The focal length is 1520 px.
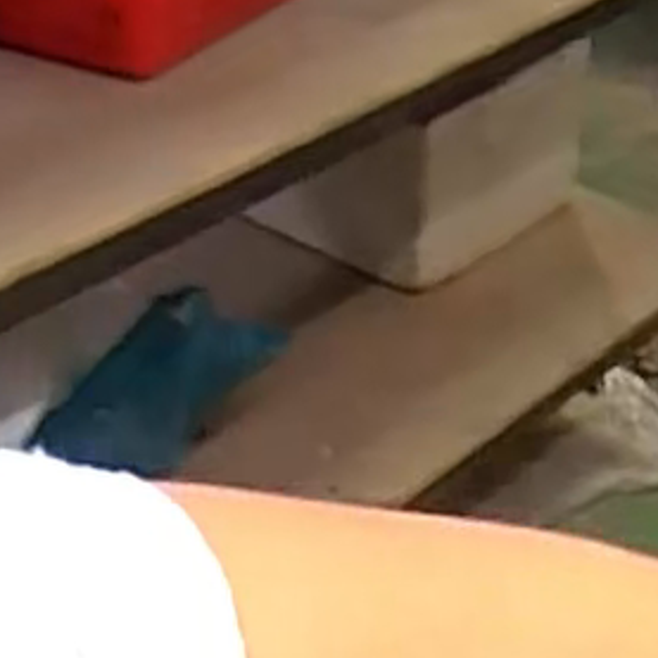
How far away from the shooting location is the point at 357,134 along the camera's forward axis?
1079 mm

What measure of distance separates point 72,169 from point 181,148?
0.272ft

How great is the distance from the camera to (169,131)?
1.032m

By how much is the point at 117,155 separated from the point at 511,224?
680 millimetres

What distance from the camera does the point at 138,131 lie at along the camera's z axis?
3.391ft

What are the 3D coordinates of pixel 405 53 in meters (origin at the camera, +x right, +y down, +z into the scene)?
(0.058, -0.210, 1.157)

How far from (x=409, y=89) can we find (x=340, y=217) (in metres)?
0.330

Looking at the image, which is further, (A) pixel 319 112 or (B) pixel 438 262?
(B) pixel 438 262

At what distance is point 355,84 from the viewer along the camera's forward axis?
1085mm

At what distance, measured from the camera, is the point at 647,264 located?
162.4 centimetres

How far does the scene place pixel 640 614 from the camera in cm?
21.9

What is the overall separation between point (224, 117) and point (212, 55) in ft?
0.372

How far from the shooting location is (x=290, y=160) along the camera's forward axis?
1.030 metres

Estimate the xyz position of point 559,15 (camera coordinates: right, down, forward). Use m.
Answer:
(0.181, -0.247, 1.207)

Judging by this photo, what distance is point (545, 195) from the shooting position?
1642 mm

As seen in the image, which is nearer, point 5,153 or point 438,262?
point 5,153

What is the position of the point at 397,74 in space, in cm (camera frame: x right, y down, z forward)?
(5.1, -18.6, 111.6)

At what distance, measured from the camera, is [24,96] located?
106.4 cm

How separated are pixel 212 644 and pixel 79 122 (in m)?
0.886

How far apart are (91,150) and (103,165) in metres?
0.015
